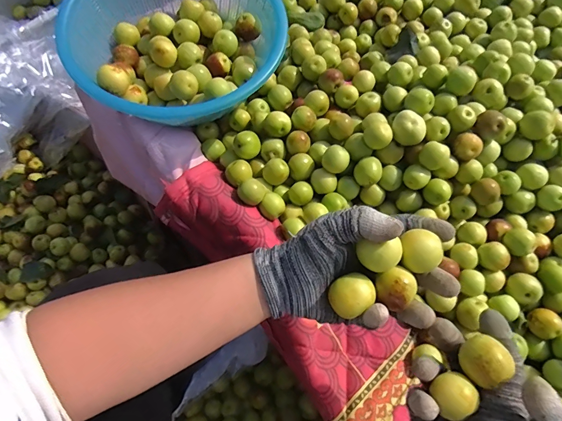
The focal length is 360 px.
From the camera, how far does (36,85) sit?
723mm

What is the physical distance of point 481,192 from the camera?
45.1 centimetres

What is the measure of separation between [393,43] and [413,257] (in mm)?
425

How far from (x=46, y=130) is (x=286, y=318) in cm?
72.2

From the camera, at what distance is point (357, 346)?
0.421m

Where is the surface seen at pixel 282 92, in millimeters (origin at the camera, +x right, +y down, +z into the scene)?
(2, -166, 508)

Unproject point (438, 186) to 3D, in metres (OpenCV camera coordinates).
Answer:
(0.193, -0.029, 0.444)

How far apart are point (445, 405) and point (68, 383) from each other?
275mm

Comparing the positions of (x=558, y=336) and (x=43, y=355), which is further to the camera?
(x=558, y=336)

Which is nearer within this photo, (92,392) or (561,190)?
(92,392)

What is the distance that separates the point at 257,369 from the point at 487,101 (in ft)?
1.700

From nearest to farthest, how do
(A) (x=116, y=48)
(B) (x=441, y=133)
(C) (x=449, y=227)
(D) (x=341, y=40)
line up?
1. (C) (x=449, y=227)
2. (B) (x=441, y=133)
3. (A) (x=116, y=48)
4. (D) (x=341, y=40)

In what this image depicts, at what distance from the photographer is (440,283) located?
0.286 metres

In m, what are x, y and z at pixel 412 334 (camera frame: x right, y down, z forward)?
(0.159, 0.150, 0.439)

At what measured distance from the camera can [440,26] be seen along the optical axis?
23.13 inches

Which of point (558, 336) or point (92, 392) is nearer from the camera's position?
point (92, 392)

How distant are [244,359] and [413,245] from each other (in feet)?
1.234

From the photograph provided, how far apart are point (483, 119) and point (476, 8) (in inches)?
11.01

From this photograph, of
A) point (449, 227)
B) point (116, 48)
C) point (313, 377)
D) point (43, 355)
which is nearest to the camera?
point (43, 355)

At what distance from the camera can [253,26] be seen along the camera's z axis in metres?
0.492

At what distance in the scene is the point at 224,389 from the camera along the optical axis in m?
0.589

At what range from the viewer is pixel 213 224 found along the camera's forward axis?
1.463 ft

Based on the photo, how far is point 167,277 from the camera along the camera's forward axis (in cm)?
30.5
